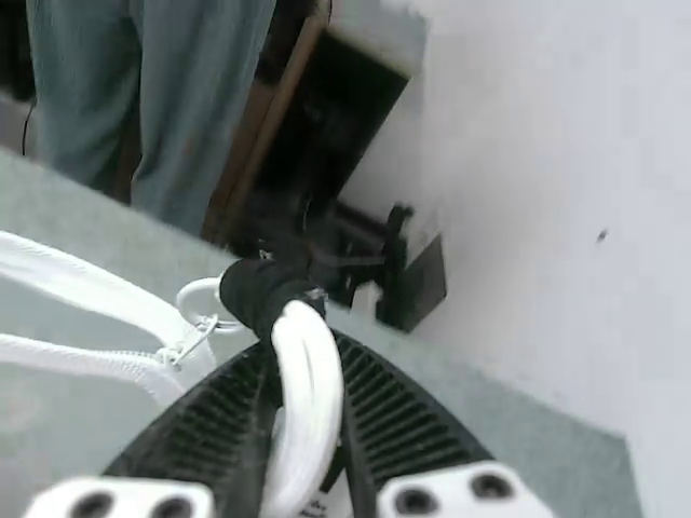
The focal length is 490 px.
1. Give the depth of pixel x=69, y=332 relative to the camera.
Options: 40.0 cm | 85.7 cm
40.0 cm
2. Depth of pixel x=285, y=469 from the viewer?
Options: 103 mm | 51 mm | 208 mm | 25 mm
103 mm
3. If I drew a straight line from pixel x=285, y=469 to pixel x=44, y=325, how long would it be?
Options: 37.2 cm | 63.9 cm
37.2 cm
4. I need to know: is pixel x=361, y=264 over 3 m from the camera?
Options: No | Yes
No
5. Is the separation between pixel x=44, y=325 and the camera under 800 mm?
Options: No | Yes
Yes
